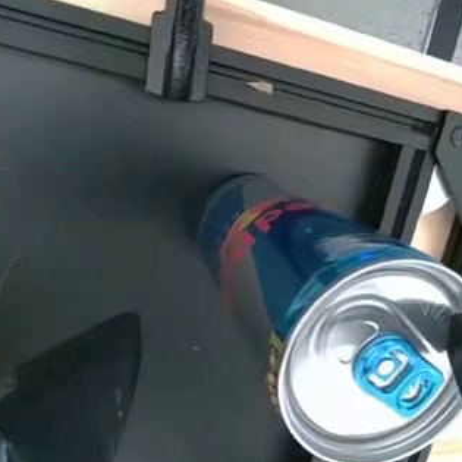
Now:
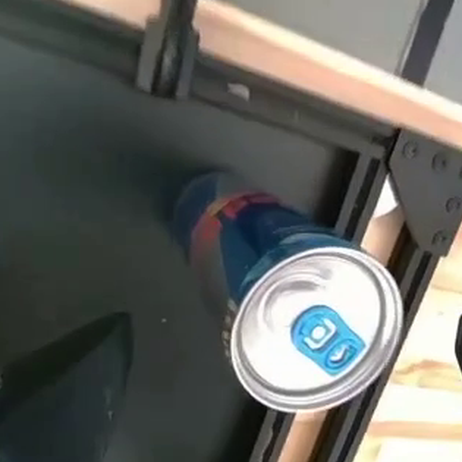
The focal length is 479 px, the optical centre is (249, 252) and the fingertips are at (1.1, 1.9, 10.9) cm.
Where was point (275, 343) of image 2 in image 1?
[331, 383]
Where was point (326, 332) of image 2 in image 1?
[395, 365]
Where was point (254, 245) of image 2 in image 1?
[294, 262]
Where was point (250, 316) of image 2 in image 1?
[299, 351]
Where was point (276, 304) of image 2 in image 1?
[331, 335]
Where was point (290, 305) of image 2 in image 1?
[349, 335]
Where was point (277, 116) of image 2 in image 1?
[305, 110]
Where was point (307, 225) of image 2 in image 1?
[356, 233]
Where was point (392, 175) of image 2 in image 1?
[440, 166]
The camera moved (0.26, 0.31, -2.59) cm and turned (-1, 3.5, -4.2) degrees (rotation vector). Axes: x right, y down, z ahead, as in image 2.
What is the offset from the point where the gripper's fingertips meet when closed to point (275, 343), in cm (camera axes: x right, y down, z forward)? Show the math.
Same point in image 1: (331, 383)
Lens distortion: small
With the camera's turn undone = (331, 383) rotated by (1, -3.5, 4.2) degrees = (292, 378)
Shift in y = 378 - 343 = 35 px
Pixels from centre = 378 - 252 = 126 px
Depth = (focal length × move down - pixels from centre × move ahead) / shift = (479 × 0.31 - 126 × (-2.59)) / 35 = (148.49 - (-326.34)) / 35 = 474.83 / 35 = 13.6 cm
Right of the camera = (x - centre x) × depth / focal length = (275 - 249) × 13.6 / 479 = 0.7 cm
Down from the camera = (y - centre y) × depth / focal length = (343 - 252) × 13.6 / 479 = 2.6 cm
From the fingertips = (right, down, depth) - fingertips = (0.7, 2.6, 13.6) - (1.1, 1.9, 10.9) = (-0.4, 0.7, 2.7) cm
Between the fingers? no
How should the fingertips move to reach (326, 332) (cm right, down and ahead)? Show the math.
Same point in image 1: (395, 365)
Lens distortion: small
With the camera's turn undone = (395, 365) rotated by (1, -3.5, 4.2) degrees = (355, 364)
Shift in y = 364 - 332 = 32 px
Pixels from centre = 364 - 252 = 112 px
Depth = (focal length × move down - pixels from centre × move ahead) / shift = (479 × 0.31 - 112 × (-2.59)) / 32 = (148.49 - (-290.08)) / 32 = 438.57 / 32 = 13.7 cm
Right of the camera = (x - centre x) × depth / focal length = (326 - 249) × 13.7 / 479 = 2.2 cm
Down from the camera = (y - centre y) × depth / focal length = (332 - 252) × 13.7 / 479 = 2.3 cm
From the fingertips = (right, down, depth) - fingertips = (2.2, 2.3, 13.7) - (1.1, 1.9, 10.9) = (1.1, 0.4, 2.8) cm
Between the fingers? no
